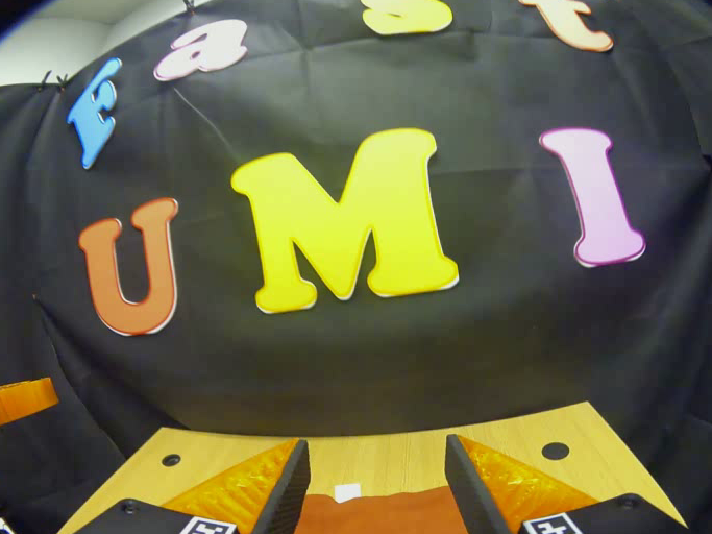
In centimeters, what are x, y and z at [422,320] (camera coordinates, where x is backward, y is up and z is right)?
(-57.2, -10.6, 11.7)

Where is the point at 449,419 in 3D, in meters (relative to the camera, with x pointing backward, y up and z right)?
(-0.609, -0.357, 0.194)

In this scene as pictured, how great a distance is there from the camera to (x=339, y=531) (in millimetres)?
364

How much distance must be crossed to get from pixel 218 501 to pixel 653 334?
0.848m

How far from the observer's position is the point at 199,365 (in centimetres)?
63.9

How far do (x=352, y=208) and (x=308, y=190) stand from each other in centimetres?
8.9

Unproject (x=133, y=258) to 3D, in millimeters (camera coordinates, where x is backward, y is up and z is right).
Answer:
(-621, 38, -489)

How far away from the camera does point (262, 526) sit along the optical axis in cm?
6.7

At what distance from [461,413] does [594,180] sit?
0.605m

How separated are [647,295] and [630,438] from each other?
464 millimetres

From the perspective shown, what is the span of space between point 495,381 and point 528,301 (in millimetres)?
192

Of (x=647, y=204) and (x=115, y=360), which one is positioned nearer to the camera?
(x=647, y=204)

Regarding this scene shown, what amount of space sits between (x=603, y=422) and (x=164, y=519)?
2.559ft

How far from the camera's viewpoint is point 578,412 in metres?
0.555

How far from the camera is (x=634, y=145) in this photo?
49.1cm

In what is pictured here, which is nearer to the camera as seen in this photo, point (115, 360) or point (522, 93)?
point (522, 93)

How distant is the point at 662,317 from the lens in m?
0.510

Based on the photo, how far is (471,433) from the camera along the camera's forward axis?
23.31 inches

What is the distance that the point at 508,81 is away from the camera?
1.734 ft

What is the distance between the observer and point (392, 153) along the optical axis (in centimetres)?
55.5
